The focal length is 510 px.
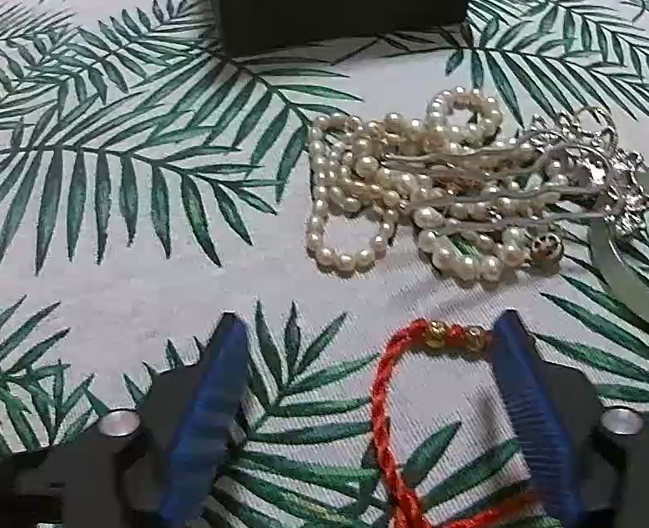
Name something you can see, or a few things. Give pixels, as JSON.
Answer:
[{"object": "red cord bracelet", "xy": [423, 452]}]

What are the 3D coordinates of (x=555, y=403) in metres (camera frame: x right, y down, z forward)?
(0.041, 0.026, 0.084)

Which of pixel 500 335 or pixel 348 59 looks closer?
pixel 500 335

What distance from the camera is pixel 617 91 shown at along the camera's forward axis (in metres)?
0.21

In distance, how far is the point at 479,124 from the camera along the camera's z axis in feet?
0.63

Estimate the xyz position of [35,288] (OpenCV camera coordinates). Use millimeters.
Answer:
(-94, 11, 149)

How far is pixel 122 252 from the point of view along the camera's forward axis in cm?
15.8

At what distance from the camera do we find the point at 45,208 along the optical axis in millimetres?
166

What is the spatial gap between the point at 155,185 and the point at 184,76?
0.214 ft

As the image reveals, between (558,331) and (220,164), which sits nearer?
(558,331)

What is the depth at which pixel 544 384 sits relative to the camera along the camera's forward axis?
8.9cm

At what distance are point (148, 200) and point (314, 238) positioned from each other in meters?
0.06

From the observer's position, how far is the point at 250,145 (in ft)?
0.61

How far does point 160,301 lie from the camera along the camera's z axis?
14.8 centimetres

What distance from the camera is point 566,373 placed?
0.304 ft

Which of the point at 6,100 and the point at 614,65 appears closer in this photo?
the point at 6,100

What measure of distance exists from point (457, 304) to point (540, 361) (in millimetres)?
54

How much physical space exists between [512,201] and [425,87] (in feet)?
0.25
